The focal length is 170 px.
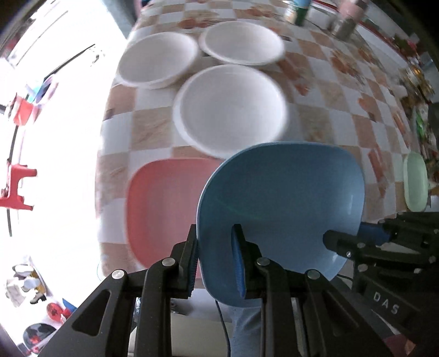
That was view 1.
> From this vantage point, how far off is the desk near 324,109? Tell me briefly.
The camera is 0.230 meters from the desk near 324,109.
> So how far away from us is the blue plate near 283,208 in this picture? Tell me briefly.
It's roughly 0.137 meters from the lens.
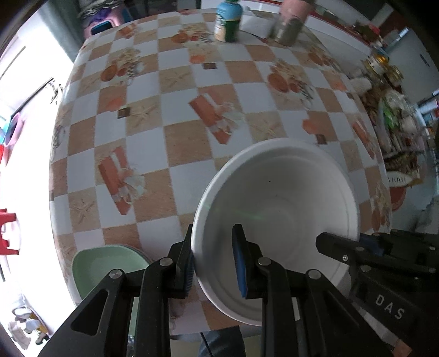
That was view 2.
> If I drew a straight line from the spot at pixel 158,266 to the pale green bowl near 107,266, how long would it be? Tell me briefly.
Roughly 0.175 meters in a straight line.
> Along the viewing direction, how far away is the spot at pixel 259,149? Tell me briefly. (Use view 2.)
0.099 meters, roughly.
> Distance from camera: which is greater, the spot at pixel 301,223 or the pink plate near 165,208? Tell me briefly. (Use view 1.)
The pink plate near 165,208 is further.
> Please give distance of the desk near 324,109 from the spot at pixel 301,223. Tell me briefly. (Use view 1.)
I get 0.220 meters.
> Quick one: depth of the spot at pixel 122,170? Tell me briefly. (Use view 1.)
About 0.210 meters.
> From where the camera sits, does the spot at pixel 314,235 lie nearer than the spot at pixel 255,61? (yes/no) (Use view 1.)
yes
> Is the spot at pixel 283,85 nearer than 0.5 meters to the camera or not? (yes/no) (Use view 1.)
yes
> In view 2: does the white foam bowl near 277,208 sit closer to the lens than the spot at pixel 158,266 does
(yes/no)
no
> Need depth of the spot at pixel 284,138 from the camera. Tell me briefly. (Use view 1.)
The spot at pixel 284,138 sits about 0.228 meters away.
